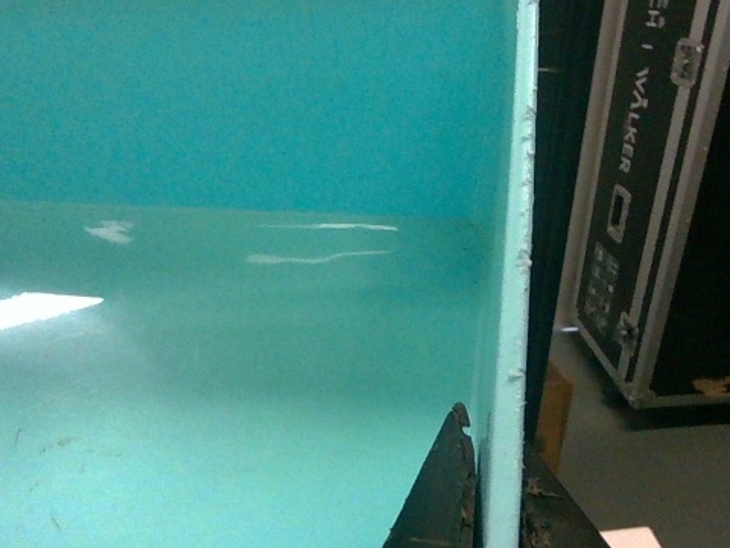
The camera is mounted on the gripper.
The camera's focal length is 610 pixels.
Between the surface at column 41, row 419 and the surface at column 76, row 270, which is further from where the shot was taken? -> The surface at column 76, row 270
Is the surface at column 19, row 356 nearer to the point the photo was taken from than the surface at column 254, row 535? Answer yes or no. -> No
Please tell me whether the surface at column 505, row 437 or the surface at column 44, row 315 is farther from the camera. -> The surface at column 44, row 315
